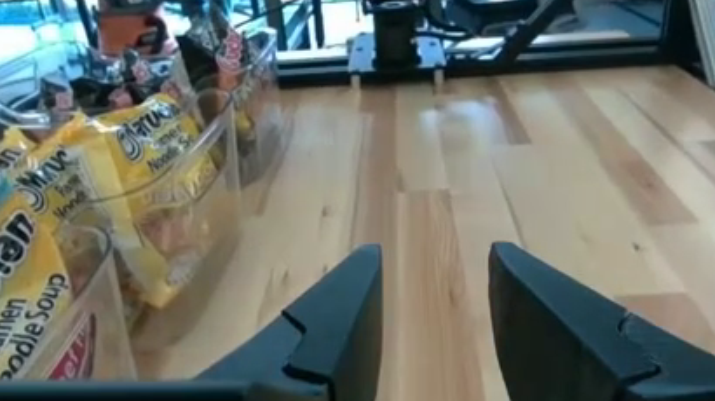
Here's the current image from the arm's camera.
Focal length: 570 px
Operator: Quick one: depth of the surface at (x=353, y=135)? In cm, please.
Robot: Roughly 60.1 cm.
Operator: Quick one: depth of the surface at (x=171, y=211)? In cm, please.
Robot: Roughly 35.5 cm.
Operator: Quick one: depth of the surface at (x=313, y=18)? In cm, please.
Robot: Roughly 258.2 cm.
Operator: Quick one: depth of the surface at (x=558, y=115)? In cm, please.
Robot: Roughly 60.2 cm.
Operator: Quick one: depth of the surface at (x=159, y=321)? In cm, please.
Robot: Roughly 36.3 cm.
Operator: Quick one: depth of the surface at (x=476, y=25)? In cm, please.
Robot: Roughly 217.4 cm.
